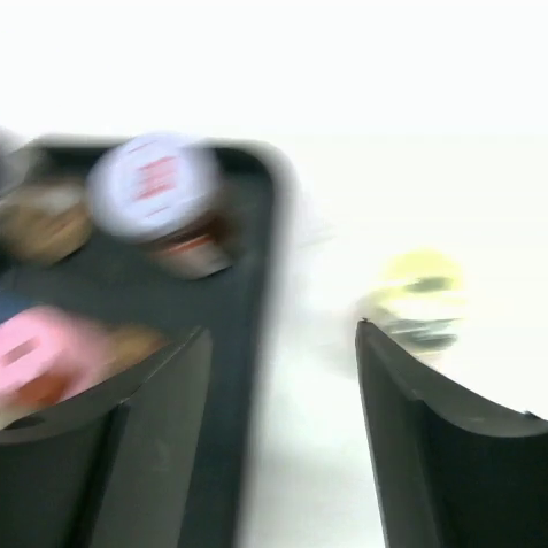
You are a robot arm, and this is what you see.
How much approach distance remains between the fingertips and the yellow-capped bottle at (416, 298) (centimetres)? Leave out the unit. 4.0
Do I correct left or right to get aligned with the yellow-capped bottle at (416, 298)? right
